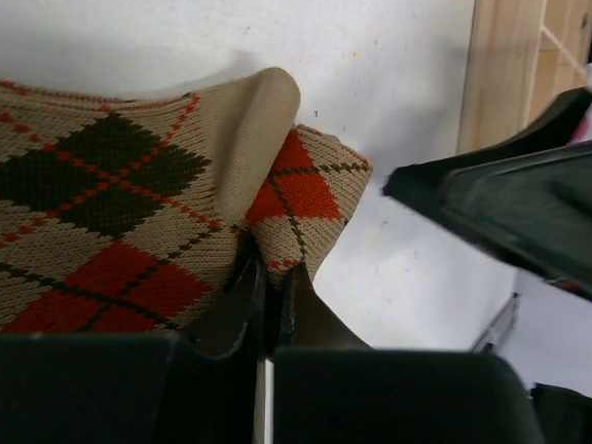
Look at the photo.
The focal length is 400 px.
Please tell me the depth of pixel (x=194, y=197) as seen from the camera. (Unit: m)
0.12m
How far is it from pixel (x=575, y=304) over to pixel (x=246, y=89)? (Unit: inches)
30in
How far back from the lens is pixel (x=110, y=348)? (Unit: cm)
3cm
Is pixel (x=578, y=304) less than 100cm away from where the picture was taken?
yes
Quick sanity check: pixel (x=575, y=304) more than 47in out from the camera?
no
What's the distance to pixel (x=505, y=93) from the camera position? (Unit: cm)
31cm
